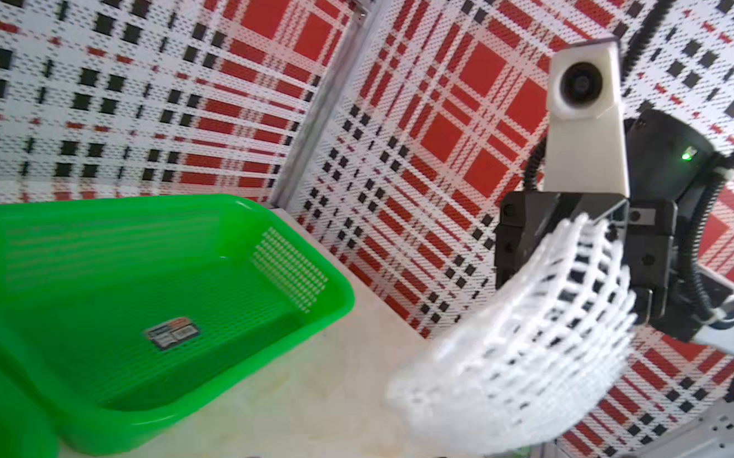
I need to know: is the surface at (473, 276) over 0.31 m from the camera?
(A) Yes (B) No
A
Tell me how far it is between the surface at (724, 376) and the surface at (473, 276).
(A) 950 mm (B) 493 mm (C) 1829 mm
B
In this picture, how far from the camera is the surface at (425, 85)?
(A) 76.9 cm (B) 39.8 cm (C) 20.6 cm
A
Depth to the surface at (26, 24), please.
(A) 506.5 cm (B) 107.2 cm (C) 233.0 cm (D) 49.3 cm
D
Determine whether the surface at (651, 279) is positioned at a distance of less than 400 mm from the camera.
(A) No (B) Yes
B
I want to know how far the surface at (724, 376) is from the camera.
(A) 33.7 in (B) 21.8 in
B
